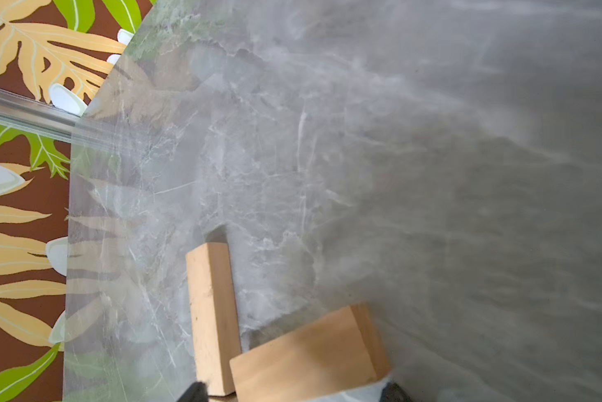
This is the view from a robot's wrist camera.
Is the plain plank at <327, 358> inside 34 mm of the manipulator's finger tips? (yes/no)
Yes
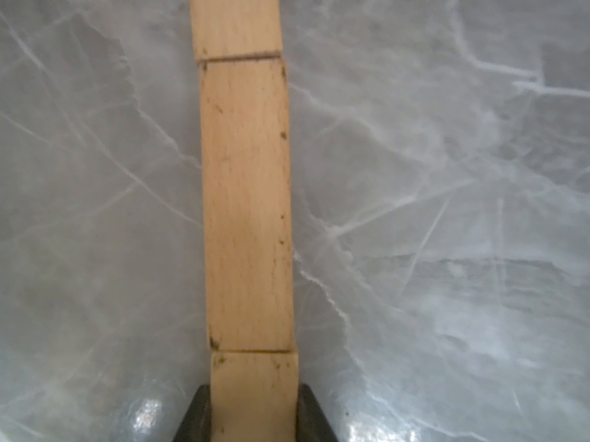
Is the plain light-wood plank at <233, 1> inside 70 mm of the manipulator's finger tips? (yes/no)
No
